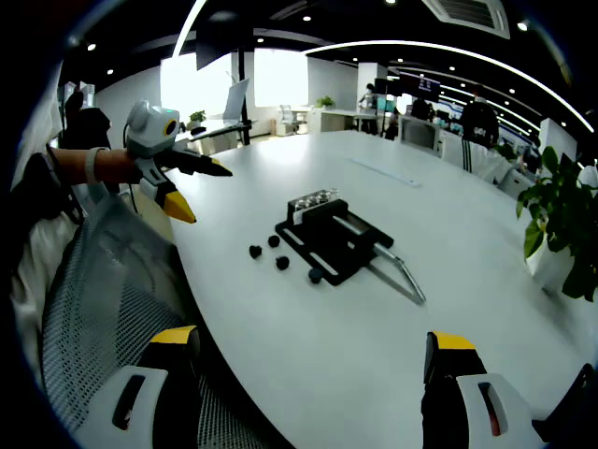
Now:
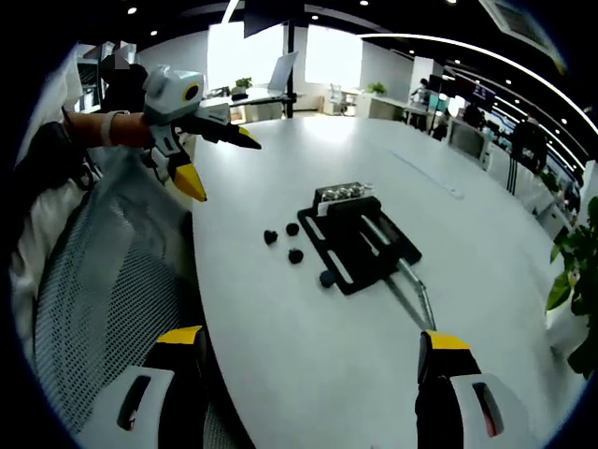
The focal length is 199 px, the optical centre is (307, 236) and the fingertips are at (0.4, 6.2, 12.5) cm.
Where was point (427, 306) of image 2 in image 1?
[409, 276]
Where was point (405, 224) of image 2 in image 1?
[373, 219]
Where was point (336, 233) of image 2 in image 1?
[313, 236]
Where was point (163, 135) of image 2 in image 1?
[149, 167]
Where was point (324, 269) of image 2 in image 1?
[310, 268]
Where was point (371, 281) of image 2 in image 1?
[354, 270]
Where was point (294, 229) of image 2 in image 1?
[276, 241]
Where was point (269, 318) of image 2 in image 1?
[271, 320]
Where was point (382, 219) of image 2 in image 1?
[351, 217]
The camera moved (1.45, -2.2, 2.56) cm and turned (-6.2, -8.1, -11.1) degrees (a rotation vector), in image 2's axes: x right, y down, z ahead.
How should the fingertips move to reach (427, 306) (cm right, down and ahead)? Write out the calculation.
In image 1: (409, 276)
Lens distortion: too large to triangulate
Depth by eye ≈ 18.4 cm
Right of the camera ≈ 13.5 cm
Down from the camera ≈ 7.8 cm
From the fingertips = (right, down, depth) − fingertips = (13.5, 7.8, 18.4) − (0.4, 6.2, 12.5) = (13.1, 1.6, 5.9) cm
If I closed now, would that point be between the fingertips? no
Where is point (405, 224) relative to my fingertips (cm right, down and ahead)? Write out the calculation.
In image 1: (373, 219)
Lens distortion: too large to triangulate
Depth by eye ≈ 31.3 cm
Right of the camera ≈ 17.0 cm
Down from the camera ≈ -2.1 cm
From the fingertips = (right, down, depth) − fingertips = (17.0, -2.1, 31.3) − (0.4, 6.2, 12.5) = (16.6, -8.3, 18.8) cm
If I closed now, would that point be between the fingertips? no
